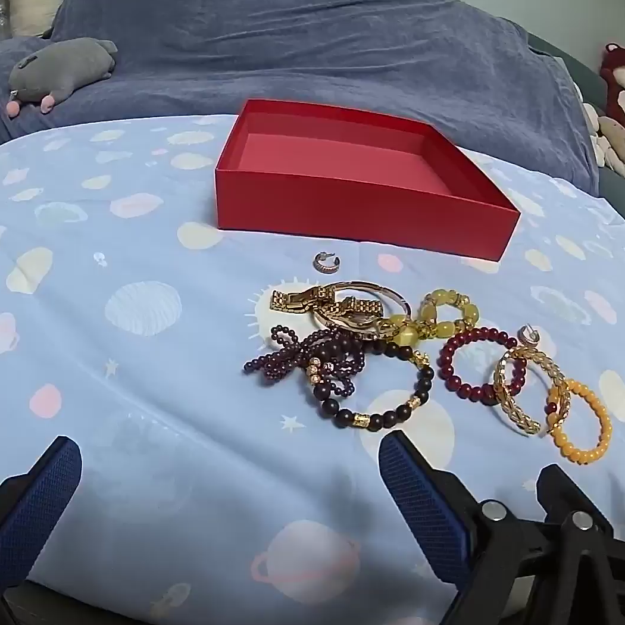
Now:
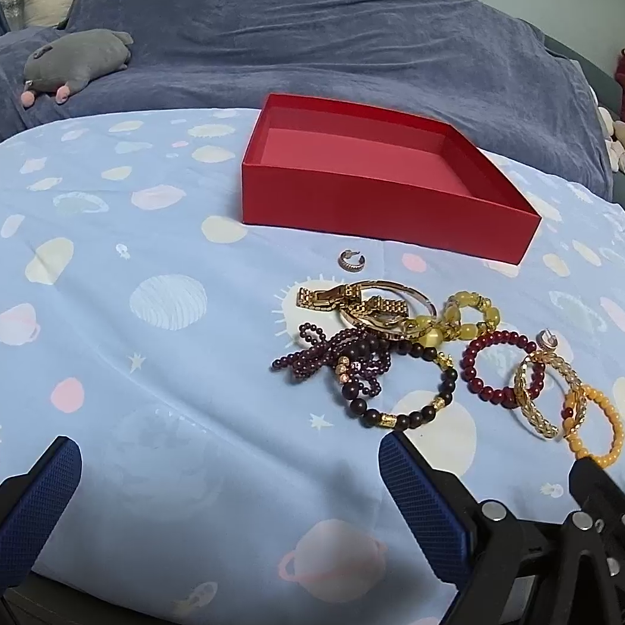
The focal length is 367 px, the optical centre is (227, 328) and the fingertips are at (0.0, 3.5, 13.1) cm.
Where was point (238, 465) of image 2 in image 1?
[209, 468]
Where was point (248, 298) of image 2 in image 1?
[221, 304]
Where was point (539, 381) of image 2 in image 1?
[520, 377]
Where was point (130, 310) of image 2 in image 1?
[106, 318]
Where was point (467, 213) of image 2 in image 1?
[446, 212]
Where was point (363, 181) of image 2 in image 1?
[340, 183]
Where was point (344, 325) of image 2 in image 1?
[317, 326]
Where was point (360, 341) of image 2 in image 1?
[332, 342]
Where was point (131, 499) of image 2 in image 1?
[106, 502]
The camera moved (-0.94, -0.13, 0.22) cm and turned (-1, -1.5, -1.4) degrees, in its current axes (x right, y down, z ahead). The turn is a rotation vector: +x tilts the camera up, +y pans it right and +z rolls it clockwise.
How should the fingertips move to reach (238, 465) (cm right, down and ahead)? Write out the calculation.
In image 1: (209, 468)
Lens distortion: small
Corrected for the turn = (209, 468) rotated by (1, 1.5, 1.4) degrees = (215, 460)
Parallax in x = 215 - 238 = -23 px
Pixels from centre = 215 - 227 = -12 px
Depth = (focal length * move right - pixels from centre * move ahead) / parallax = (367 * (-0.94) - (-12) * 0.22) / (-23) = (-344.98 - (-2.64)) / (-23) = -342.34 / (-23) = 14.9 cm
Right of the camera: about 0.5 cm
Down from the camera: about 5.9 cm
From the fingertips = (right, down, depth) - fingertips = (0.5, 5.9, 14.9) - (0.0, 3.5, 13.1) = (0.5, 2.4, 1.8) cm
Would the fingertips close on that exact spot? no
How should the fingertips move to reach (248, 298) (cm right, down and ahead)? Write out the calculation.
In image 1: (221, 304)
Lens distortion: small
Corrected for the turn = (221, 304) rotated by (1, 1.5, 1.4) degrees = (231, 298)
Parallax in x = 231 - 248 = -17 px
Pixels from centre = 231 - 227 = 4 px
Depth = (focal length * move right - pixels from centre * move ahead) / parallax = (367 * (-0.94) - 4 * 0.22) / (-17) = (-344.98 - 0.88) / (-17) = -345.86 / (-17) = 20.3 cm
Right of the camera = (x - centre x) * depth / focal length = (248 - 227) * 20.3 / 367 = 1.2 cm
Down from the camera = (y - centre y) * depth / focal length = (298 - 328) * 20.3 / 367 = -1.7 cm
From the fingertips = (right, down, depth) - fingertips = (1.2, -1.7, 20.3) - (0.0, 3.5, 13.1) = (1.2, -5.2, 7.2) cm
Would the fingertips close on that exact spot? no
